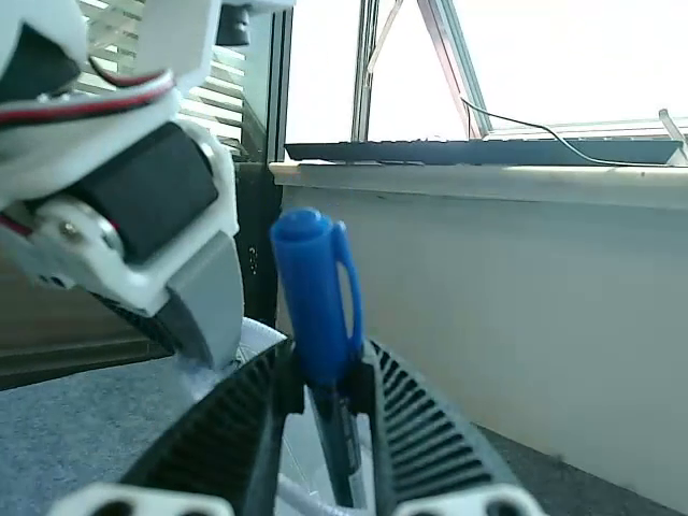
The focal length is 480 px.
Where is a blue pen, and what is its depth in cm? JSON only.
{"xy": [309, 244], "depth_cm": 10.3}
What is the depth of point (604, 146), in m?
0.393
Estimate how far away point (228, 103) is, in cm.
72.8
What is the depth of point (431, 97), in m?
0.991
